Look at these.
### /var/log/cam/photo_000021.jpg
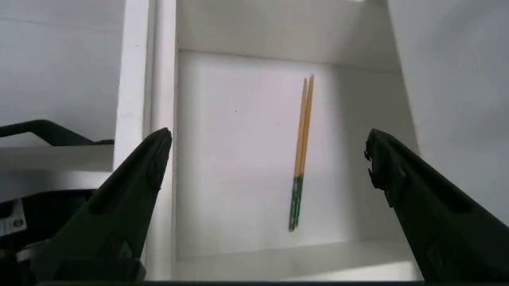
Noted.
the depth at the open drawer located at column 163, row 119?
Its depth is about 21.5 cm.
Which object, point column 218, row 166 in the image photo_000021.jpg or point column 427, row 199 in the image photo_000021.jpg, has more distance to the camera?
Probably point column 218, row 166 in the image photo_000021.jpg.
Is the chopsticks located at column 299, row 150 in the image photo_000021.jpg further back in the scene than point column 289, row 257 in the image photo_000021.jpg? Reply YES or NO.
YES.
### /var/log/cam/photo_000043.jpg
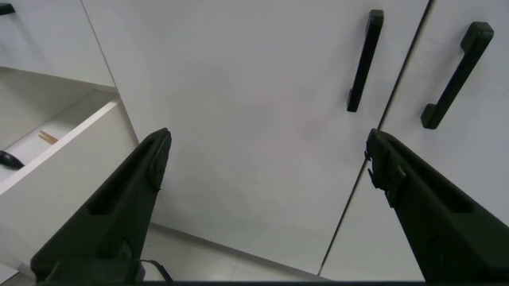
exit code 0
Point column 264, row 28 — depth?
It's roughly 28.3 cm from the lens.
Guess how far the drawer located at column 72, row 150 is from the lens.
It's roughly 39.3 cm from the lens.
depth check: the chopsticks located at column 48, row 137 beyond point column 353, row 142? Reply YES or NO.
YES.
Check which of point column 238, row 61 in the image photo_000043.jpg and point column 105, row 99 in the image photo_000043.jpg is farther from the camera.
The farther one is point column 105, row 99 in the image photo_000043.jpg.
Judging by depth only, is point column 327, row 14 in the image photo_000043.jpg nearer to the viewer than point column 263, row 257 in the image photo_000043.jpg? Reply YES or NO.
YES.
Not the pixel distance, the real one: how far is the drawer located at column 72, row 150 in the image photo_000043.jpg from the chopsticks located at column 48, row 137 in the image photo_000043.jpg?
Around 26.7 cm, point to point.
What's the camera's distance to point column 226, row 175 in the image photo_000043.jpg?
Looks like 47.5 cm.
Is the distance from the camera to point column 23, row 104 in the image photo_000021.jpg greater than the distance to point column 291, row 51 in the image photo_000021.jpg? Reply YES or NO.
YES.
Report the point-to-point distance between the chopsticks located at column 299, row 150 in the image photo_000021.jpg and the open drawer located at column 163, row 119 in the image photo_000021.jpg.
The distance is about 21.7 cm.
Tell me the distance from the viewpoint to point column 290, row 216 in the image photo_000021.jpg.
That's 35.0 cm.
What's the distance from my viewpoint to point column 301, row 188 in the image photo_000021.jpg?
Maybe 36.3 cm.
